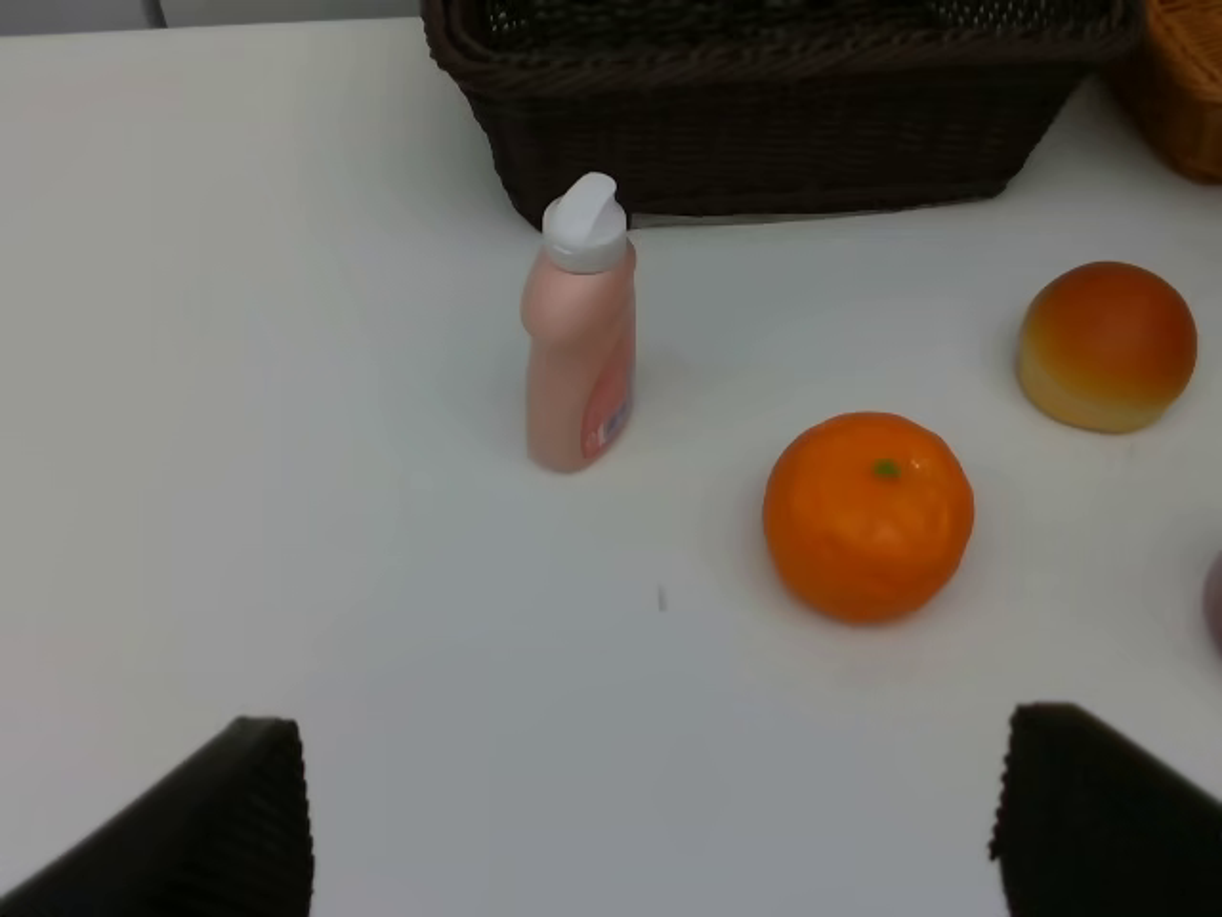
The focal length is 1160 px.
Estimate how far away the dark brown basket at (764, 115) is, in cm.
49.3
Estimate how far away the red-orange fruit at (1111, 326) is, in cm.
45.0
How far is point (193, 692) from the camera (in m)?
0.39
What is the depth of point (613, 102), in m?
0.47
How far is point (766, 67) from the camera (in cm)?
45.3
